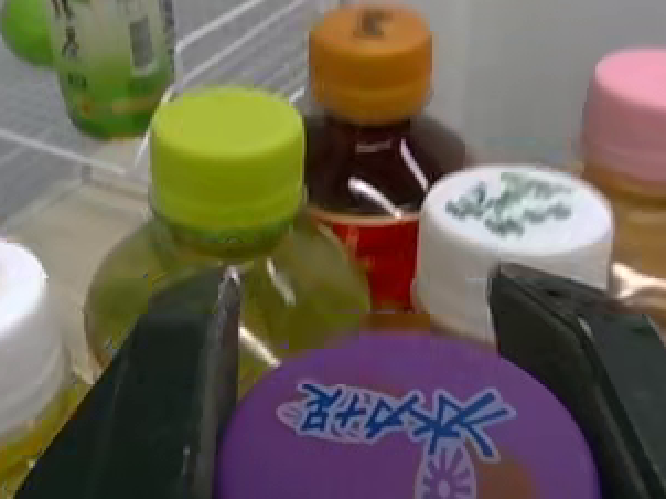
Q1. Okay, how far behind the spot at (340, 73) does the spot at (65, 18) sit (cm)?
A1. 22.4 cm

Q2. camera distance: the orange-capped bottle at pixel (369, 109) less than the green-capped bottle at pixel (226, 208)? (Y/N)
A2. N

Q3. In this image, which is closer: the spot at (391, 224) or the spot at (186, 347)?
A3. the spot at (186, 347)

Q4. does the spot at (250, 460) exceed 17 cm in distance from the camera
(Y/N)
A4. N

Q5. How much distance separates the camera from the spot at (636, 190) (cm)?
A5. 18.0 cm

